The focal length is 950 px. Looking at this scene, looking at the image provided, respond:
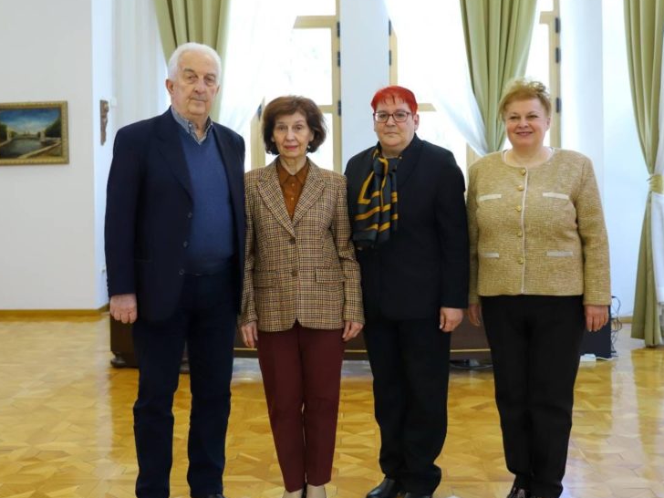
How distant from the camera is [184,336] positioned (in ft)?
11.5

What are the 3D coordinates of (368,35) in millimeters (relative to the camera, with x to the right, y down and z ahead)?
(379, -2190, 9803)

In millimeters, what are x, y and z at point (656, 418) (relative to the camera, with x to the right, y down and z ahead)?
(1770, 923, 5183)

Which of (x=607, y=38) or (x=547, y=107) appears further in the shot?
(x=607, y=38)

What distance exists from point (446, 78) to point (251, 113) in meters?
2.02

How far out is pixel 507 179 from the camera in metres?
3.45

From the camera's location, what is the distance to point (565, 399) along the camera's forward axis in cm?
345

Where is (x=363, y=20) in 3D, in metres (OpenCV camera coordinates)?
(0.32, -2.34, 9.80)

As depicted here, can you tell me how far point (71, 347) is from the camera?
25.6 feet

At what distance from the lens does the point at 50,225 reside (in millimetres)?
9740

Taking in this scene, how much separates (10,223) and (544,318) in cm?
754

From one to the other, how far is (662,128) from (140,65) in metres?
5.37

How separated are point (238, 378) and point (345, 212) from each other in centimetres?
329

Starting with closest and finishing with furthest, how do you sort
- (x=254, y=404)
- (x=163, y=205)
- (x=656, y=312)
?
(x=163, y=205)
(x=254, y=404)
(x=656, y=312)

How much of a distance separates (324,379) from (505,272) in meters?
0.77

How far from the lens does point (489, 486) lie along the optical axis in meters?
4.04

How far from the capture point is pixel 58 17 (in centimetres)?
956

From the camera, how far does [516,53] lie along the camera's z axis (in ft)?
31.2

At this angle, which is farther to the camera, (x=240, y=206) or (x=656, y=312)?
(x=656, y=312)

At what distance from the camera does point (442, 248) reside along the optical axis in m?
3.48

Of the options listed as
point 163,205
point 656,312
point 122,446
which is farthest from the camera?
point 656,312

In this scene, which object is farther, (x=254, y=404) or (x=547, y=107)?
(x=254, y=404)

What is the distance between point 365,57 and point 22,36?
11.3 ft
